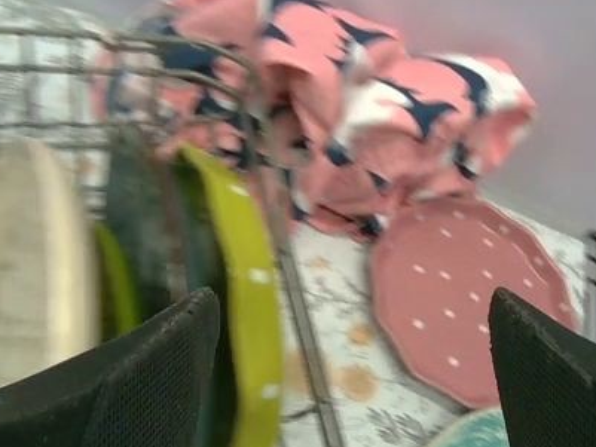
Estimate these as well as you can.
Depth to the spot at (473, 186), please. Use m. Around 0.538m.
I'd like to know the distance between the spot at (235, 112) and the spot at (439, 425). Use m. My estimate is 0.291m.
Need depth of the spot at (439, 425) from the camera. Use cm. 43.7cm or so.
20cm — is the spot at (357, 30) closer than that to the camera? no
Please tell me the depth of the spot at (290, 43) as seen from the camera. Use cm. The depth is 40.7cm.
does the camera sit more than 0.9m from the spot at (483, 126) no
